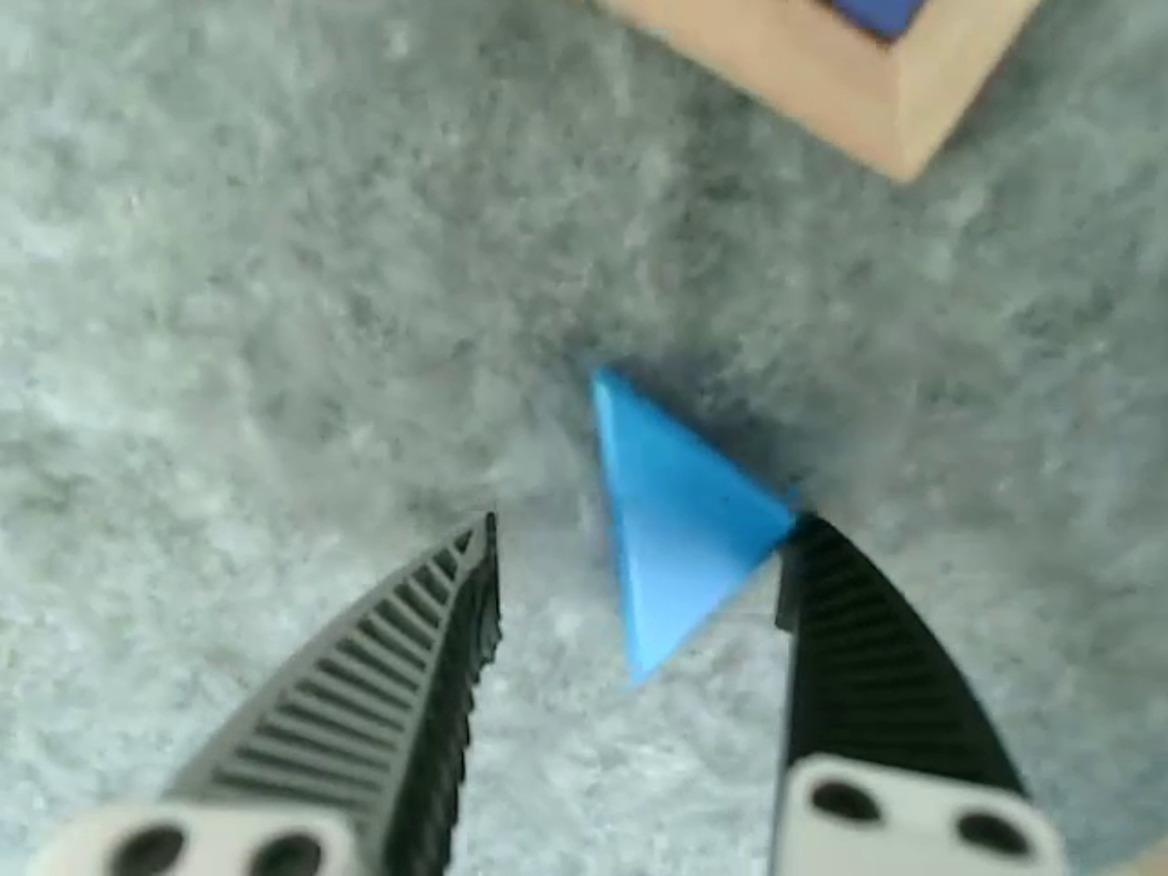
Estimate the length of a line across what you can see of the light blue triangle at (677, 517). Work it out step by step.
True size ≈ 2.5 cm
Endpoints: (611, 526), (787, 503)
Size in pixels = √((787 − 611)² + (526 − 503)²) = 177 px
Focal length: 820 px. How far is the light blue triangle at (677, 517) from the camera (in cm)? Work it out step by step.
Depth = focal length × true size ÷ size in pixels = 820 × 2.5 ÷ 177 = 11.6 cm
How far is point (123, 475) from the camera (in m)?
0.122
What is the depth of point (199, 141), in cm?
10.2
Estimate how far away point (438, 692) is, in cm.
9.3
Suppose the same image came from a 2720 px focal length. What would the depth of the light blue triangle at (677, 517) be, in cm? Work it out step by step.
Depth = focal length × true size ÷ size in pixels = 2720 × 2.5 ÷ 177 = 38.4 cm
